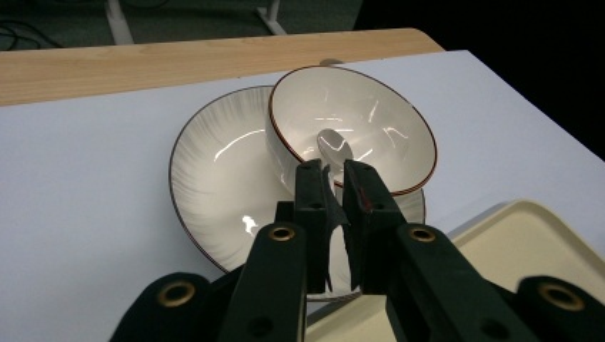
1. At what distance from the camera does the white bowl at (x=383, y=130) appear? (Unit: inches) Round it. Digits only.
9
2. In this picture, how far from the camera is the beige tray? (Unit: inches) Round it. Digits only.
11
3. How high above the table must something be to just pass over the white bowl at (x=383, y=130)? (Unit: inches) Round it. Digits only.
3
